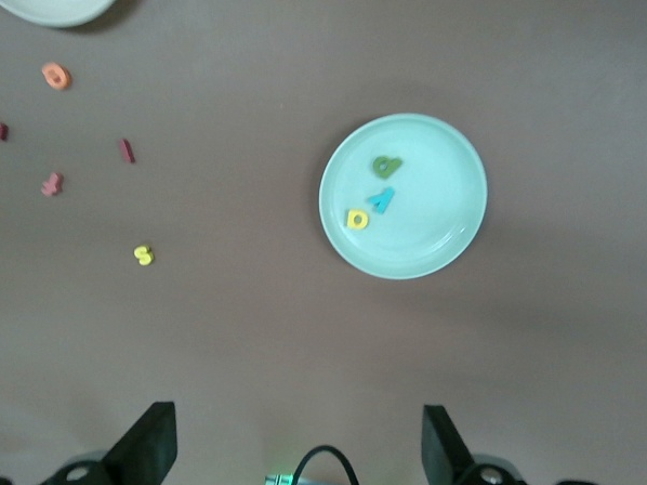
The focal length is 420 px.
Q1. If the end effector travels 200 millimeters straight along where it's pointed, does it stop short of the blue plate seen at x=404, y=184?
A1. Yep

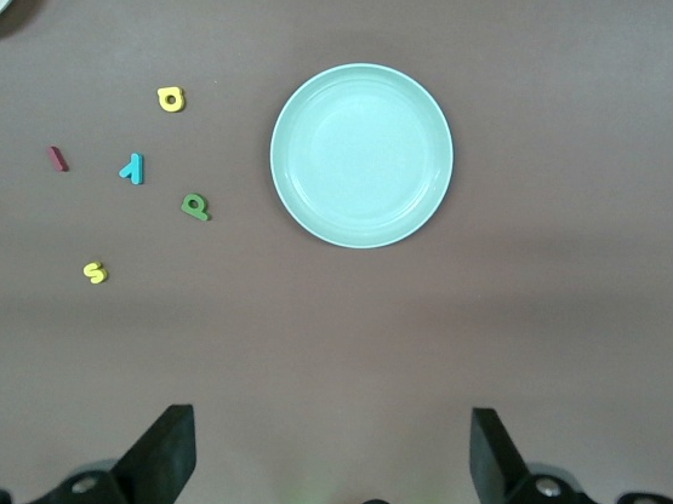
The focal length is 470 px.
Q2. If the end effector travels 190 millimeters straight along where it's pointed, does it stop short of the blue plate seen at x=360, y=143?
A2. Yep

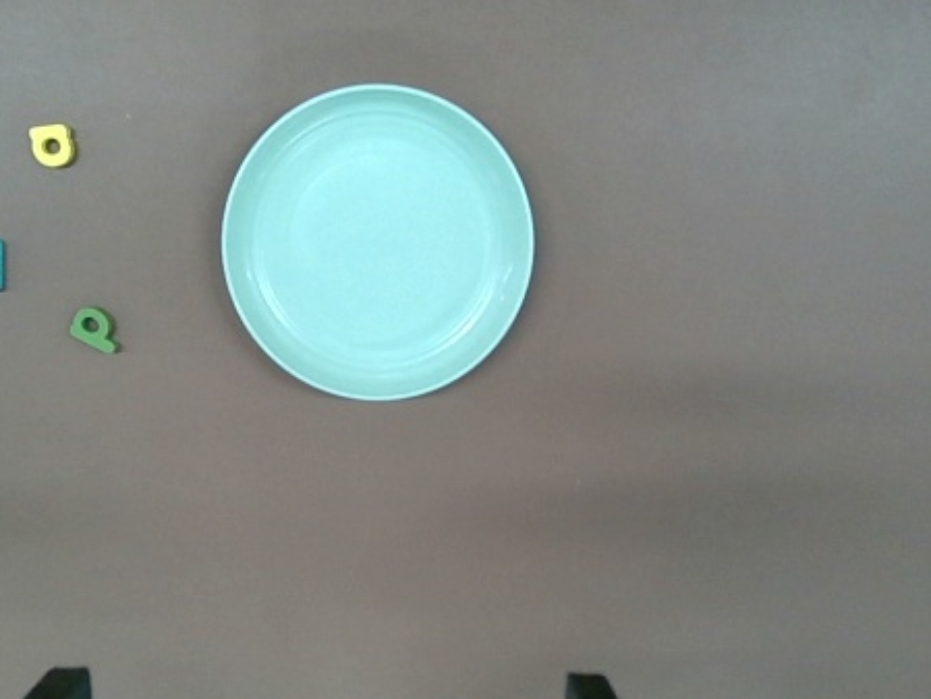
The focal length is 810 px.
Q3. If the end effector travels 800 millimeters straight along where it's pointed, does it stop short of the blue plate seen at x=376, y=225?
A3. Nope

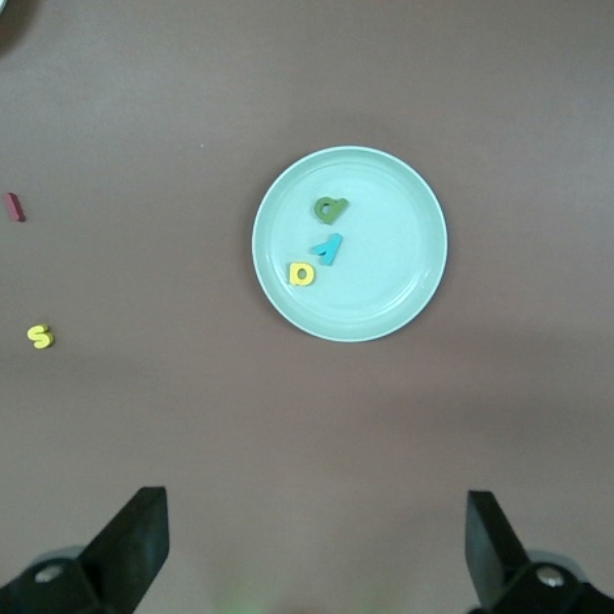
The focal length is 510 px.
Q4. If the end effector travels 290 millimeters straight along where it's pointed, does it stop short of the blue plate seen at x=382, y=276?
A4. Yep

